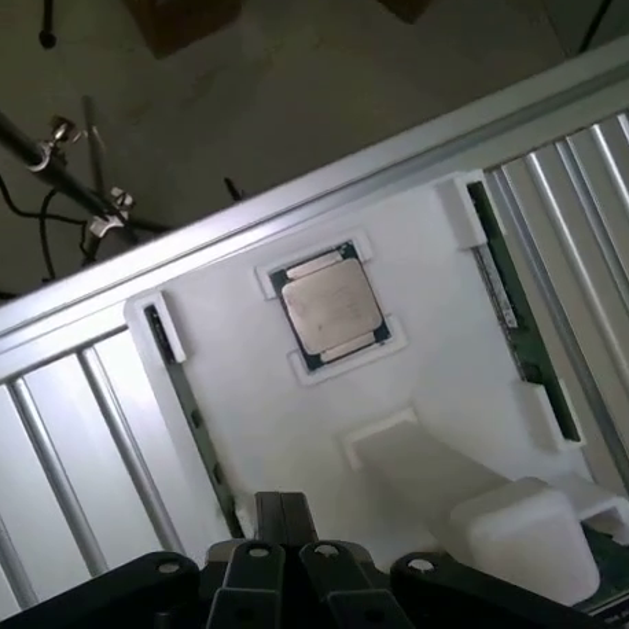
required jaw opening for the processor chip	0.043 m
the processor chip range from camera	0.266 m
